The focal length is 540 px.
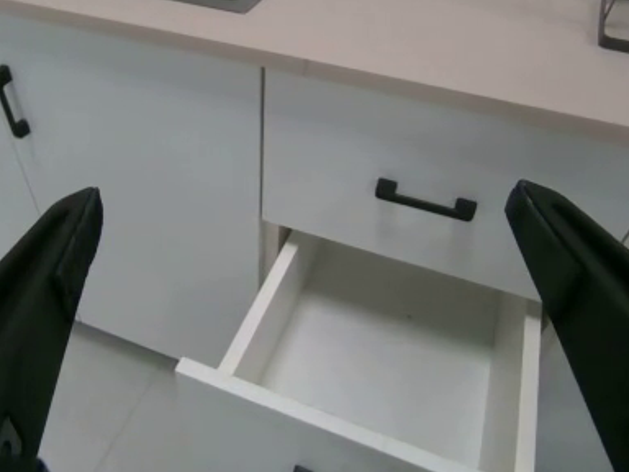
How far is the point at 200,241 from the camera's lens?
0.713 meters

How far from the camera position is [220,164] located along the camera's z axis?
61.4 cm

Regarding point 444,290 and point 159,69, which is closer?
point 159,69

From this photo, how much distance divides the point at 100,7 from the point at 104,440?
74.5cm

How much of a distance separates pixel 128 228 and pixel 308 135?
0.334m

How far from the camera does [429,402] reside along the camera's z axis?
695 millimetres

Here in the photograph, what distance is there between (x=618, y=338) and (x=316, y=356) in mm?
645

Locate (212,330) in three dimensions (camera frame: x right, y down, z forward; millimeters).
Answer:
(-166, 151, 847)

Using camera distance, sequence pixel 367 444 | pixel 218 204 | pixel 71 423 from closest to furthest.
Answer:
pixel 367 444 → pixel 218 204 → pixel 71 423

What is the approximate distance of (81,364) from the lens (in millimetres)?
1018

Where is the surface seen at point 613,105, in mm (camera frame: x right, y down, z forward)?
(247, -108, 464)

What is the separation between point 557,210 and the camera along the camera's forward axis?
12.2 centimetres

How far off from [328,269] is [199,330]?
236mm

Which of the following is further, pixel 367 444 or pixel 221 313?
pixel 221 313

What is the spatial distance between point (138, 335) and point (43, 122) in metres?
0.428

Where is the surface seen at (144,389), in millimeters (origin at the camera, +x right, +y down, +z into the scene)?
(-327, 294, 1001)

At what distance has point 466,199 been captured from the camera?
54.9cm

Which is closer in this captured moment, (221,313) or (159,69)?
(159,69)

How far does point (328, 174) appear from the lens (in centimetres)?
57.9

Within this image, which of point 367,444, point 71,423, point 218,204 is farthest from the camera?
point 71,423

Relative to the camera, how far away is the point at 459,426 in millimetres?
676

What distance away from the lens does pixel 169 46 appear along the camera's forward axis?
0.529 m

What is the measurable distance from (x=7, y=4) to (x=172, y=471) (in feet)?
2.506
